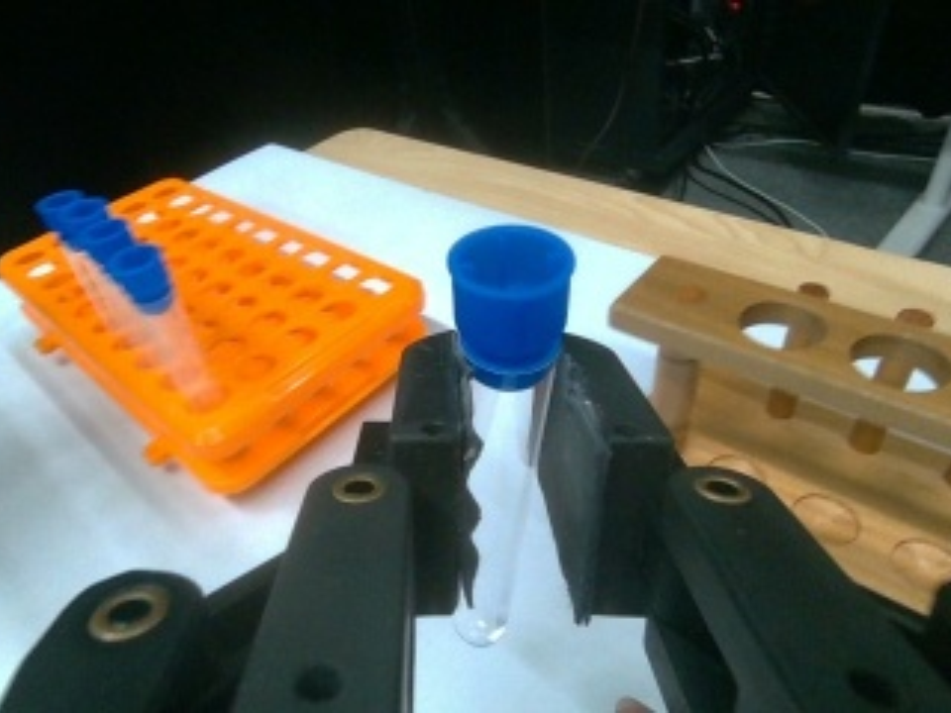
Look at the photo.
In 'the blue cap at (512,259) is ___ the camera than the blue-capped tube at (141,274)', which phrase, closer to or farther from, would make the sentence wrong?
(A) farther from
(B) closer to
A

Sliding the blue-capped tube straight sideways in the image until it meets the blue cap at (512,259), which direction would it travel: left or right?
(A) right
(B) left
A

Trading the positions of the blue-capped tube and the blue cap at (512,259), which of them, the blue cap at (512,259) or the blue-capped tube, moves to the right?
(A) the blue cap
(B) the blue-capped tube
B

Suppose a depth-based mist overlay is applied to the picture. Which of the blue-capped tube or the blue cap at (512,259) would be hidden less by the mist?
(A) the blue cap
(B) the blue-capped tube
A

